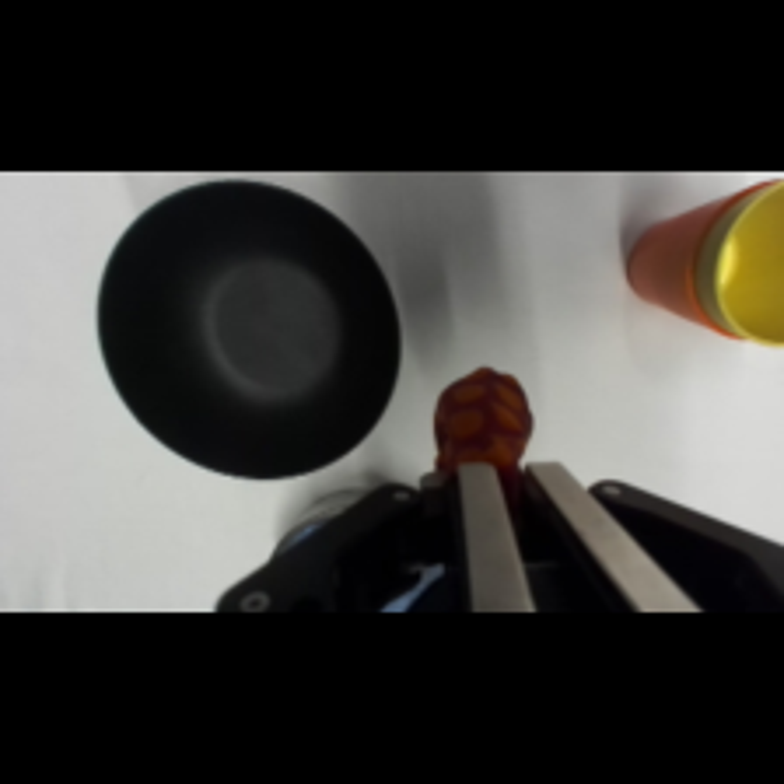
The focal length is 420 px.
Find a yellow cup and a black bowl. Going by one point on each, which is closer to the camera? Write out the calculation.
Yellow cup: at (740, 260), depth ≈ 26.3 cm
Black bowl: at (246, 327), depth ≈ 30.5 cm
Depths: 26.3 < 30.5
Closer to the camera: yellow cup
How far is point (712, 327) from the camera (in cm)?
22.3
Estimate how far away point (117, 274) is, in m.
0.241
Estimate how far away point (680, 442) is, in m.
0.330
